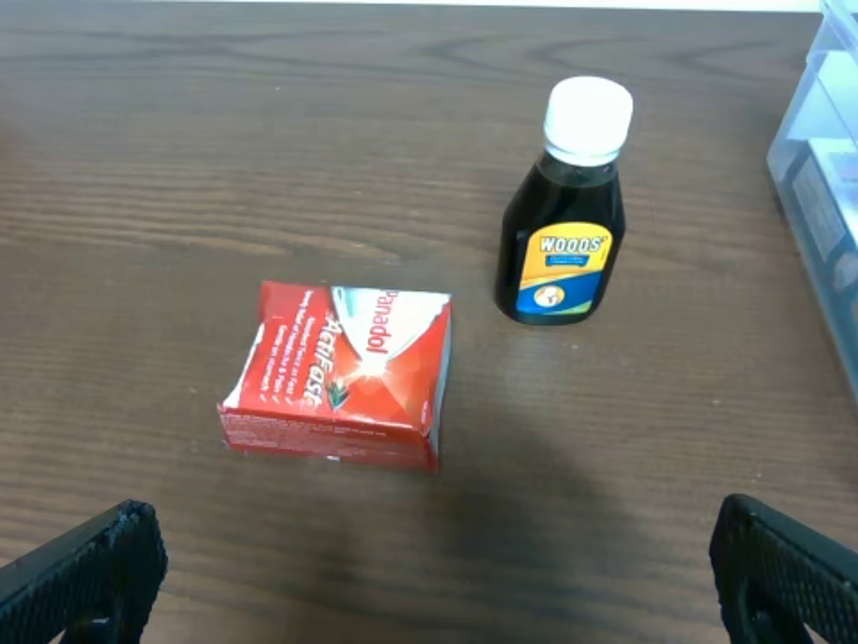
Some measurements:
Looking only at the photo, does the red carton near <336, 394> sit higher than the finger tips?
yes
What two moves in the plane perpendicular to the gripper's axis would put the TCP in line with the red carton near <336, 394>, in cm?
left: 3.2; down: 4.8
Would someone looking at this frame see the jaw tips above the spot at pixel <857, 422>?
no
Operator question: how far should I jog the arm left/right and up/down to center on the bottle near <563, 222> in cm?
right: 5.7; up: 0.5
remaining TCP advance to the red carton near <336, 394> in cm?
11.4
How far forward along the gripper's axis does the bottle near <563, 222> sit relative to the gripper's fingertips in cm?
15.8
